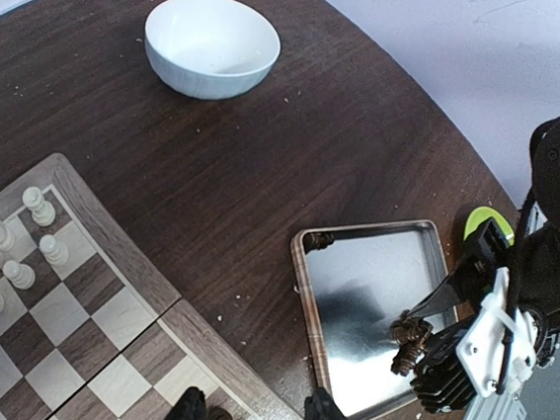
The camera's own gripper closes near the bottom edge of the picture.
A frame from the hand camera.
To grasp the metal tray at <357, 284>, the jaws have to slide right.
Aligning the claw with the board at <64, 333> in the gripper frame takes 11.9 cm left and 4.5 cm down.
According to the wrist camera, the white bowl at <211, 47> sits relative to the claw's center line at 13.0 cm up.
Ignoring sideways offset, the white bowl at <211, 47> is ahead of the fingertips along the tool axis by 28.1 cm.
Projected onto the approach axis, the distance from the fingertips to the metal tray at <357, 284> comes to 17.5 cm.
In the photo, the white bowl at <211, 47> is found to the left of the gripper.
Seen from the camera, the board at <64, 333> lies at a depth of 17.8 cm.
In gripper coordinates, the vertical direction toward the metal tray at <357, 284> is down.
